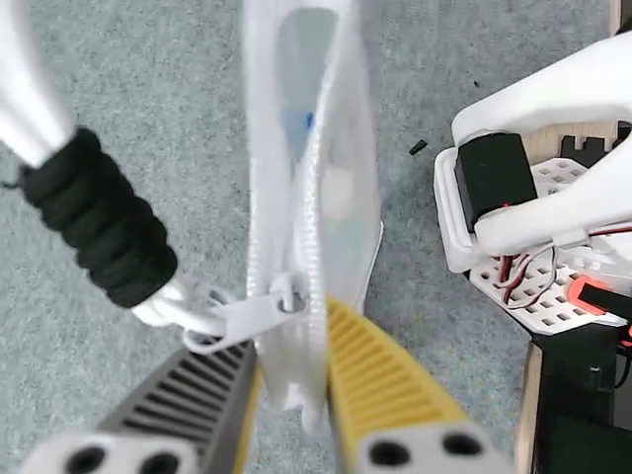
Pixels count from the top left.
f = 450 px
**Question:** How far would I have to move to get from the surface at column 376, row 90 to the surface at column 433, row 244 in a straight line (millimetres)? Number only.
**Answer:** 129

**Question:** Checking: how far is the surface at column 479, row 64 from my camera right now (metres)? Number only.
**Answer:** 0.332

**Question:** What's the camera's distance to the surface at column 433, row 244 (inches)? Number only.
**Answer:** 11.8

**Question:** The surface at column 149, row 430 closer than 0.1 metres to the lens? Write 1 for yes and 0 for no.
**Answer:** 1

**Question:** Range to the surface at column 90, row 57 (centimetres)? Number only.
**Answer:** 43.7

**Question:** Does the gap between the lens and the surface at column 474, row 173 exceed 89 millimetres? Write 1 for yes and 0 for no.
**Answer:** 1

